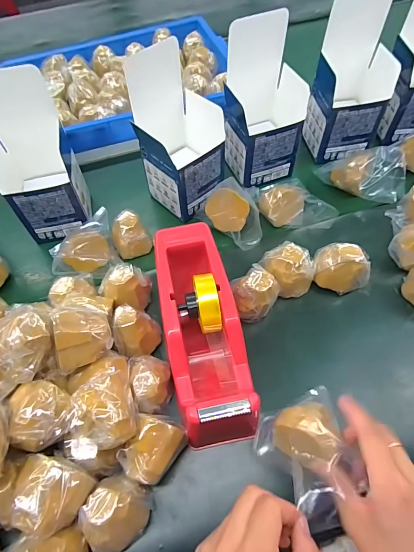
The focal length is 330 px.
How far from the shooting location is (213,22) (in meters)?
0.861

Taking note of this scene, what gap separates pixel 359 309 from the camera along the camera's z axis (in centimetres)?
39.8

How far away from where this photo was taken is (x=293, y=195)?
1.402ft

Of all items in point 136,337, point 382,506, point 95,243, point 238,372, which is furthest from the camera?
point 95,243

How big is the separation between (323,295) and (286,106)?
0.887 ft

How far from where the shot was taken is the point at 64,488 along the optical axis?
0.780ft

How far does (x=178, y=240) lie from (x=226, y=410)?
17.1cm

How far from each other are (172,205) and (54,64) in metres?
0.386

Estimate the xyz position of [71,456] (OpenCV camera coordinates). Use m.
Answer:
(-0.112, 0.150, 0.263)

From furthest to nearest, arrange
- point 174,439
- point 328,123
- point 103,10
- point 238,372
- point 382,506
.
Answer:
point 103,10, point 328,123, point 238,372, point 174,439, point 382,506

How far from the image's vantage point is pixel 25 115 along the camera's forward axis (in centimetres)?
38.1

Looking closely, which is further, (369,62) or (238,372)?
(369,62)

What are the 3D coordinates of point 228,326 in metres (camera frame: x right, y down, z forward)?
(0.019, 0.047, 0.303)

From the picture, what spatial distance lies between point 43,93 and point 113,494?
408mm

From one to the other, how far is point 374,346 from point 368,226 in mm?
167

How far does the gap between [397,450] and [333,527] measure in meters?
0.080

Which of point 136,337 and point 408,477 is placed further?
point 136,337

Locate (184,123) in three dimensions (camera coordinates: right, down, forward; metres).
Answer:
(-0.031, -0.206, 0.465)

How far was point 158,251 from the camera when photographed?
0.332 meters

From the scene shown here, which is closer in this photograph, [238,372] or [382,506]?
[382,506]

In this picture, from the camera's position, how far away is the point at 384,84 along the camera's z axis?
1.570 ft

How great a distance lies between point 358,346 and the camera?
38.0cm

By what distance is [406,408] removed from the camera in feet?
1.089
